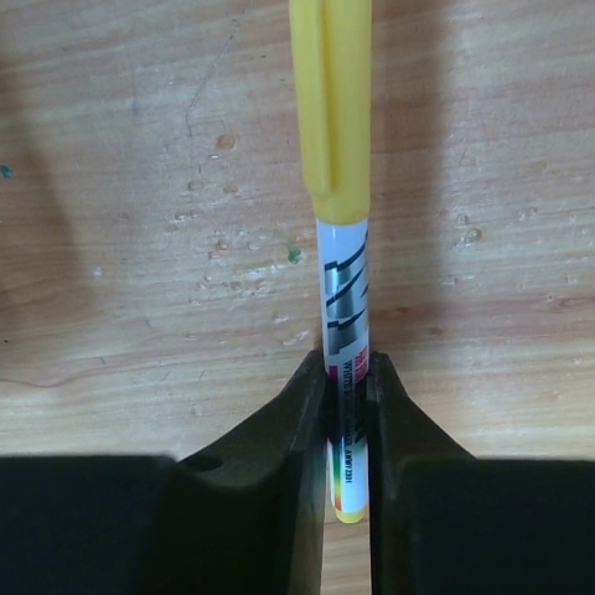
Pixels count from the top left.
What's the horizontal offset of the marker at (x=317, y=83) from the tool tip in this view?

left by 0.1 in

How far is the marker at (x=317, y=83) from where the picture was taken?

roughly 3.3 in

